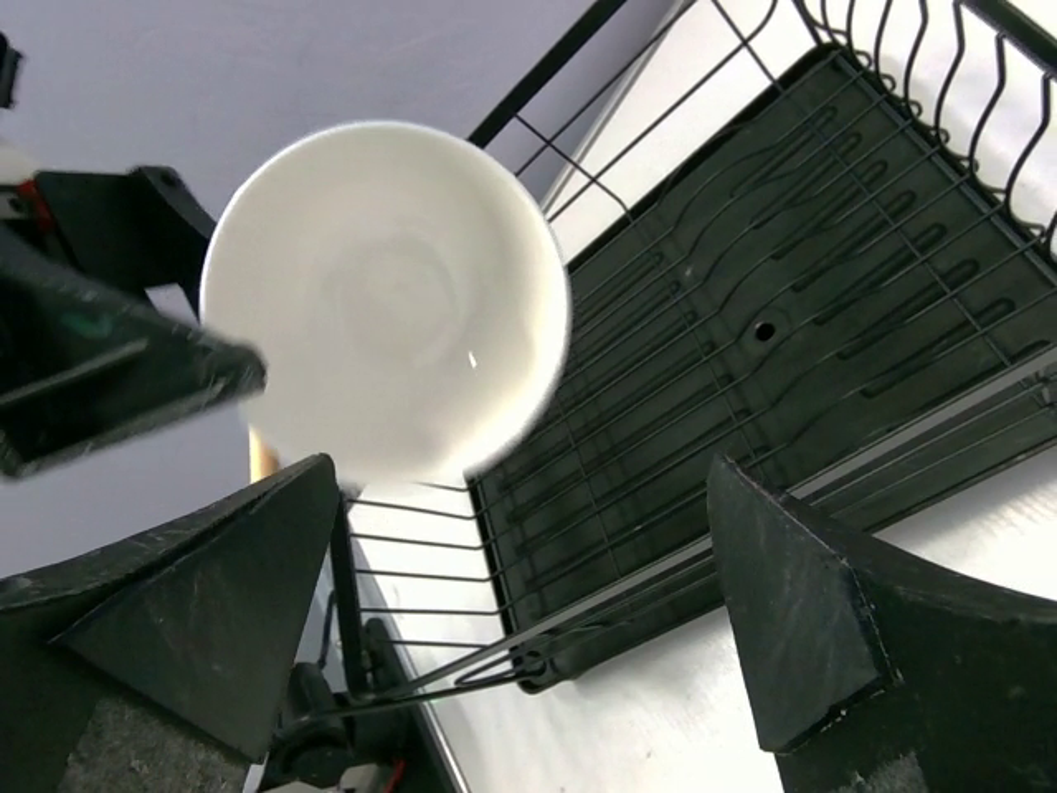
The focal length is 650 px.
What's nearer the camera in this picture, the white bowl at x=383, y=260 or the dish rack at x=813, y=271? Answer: the white bowl
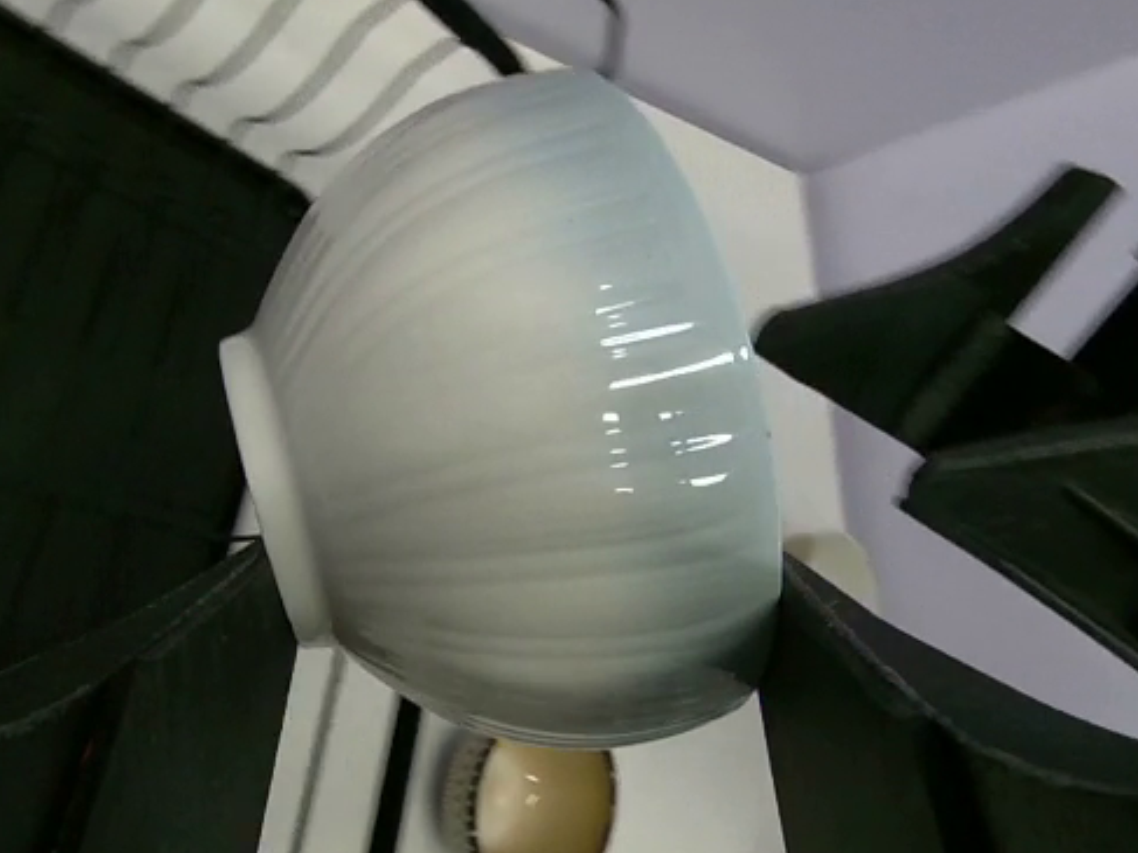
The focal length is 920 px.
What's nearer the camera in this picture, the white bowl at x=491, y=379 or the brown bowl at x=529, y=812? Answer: the white bowl
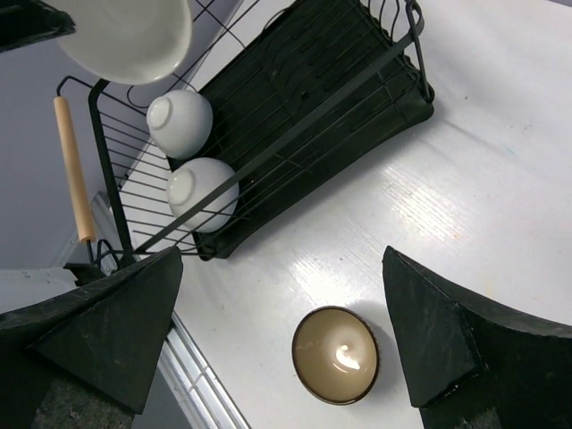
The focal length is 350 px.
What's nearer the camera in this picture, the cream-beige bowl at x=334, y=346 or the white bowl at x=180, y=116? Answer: the cream-beige bowl
